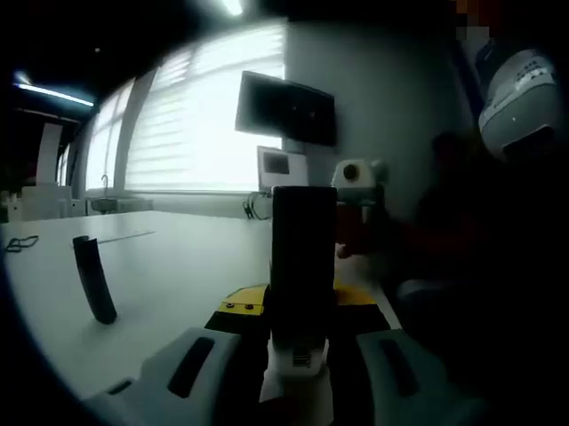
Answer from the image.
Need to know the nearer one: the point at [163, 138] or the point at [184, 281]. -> The point at [184, 281] sits closer.
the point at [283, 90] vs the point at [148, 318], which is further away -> My answer is the point at [283, 90].
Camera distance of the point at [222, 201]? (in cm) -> The depth is 133.8 cm.
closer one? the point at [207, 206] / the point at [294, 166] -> the point at [294, 166]
